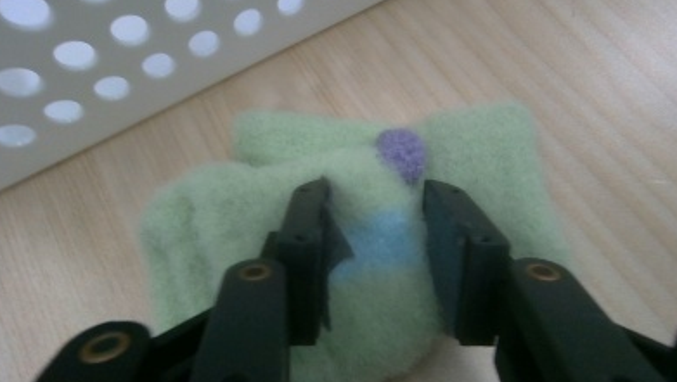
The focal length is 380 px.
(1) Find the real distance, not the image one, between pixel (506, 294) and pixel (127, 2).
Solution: Close to 0.107 m.
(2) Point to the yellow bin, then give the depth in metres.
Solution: I'd need a view that shows the yellow bin, and this one doesn't.
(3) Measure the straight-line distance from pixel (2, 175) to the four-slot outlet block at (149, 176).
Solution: I can't see the four-slot outlet block here.
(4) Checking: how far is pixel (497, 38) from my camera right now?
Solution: Around 0.140 m.
